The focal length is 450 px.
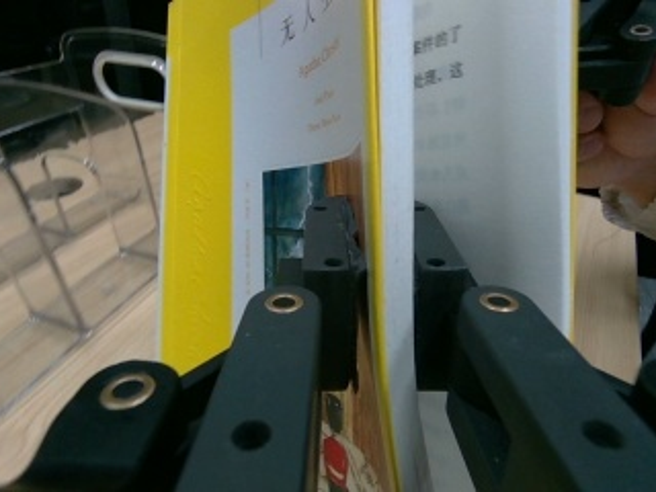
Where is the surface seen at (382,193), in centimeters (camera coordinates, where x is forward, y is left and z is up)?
(7.9, -1.0, 0.9)

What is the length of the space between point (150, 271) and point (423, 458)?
11.58 inches

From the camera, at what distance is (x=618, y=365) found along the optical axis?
0.866 feet

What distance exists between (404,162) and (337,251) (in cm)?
2.1

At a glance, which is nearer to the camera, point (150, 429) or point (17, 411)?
point (150, 429)

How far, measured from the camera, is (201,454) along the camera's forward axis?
4.7cm

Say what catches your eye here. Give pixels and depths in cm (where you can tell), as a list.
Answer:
- book [292, 144]
- organizer [15, 236]: 33.3 cm

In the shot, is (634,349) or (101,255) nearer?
(634,349)

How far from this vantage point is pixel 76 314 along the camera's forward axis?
28.1 centimetres

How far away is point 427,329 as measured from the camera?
8.1 cm

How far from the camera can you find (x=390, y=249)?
0.079m

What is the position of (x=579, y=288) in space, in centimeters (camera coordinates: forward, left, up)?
(32.2, -18.5, -3.1)

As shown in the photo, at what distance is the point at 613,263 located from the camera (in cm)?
34.9

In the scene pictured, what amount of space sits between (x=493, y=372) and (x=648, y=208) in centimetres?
24.6

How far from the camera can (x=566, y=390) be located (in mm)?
53

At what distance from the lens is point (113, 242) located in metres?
0.367

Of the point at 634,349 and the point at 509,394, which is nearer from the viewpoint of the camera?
the point at 509,394

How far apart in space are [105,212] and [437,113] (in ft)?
1.214
